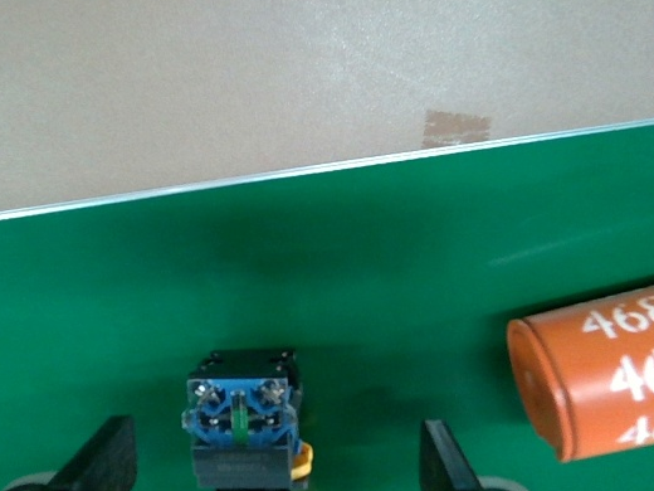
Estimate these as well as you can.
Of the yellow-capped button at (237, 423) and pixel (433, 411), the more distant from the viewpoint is pixel (433, 411).
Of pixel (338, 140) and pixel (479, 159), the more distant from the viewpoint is pixel (338, 140).
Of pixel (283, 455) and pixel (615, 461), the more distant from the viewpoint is pixel (615, 461).
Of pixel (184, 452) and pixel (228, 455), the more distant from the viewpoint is pixel (184, 452).
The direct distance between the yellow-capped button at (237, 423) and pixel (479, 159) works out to 4.3 inches.
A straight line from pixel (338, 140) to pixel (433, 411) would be 4.9 inches long.
